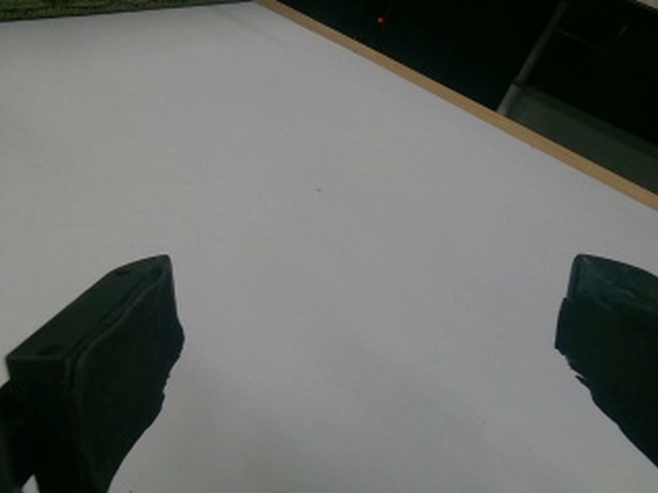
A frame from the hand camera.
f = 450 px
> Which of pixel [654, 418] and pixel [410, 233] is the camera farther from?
I think pixel [410, 233].
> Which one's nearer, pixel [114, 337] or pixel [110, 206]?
It looks like pixel [114, 337] is nearer.
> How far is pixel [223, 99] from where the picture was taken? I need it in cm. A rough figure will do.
Its depth is about 31 cm.
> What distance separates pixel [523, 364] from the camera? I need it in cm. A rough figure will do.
I'd estimate 21 cm.
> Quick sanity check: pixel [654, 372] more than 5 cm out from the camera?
Yes
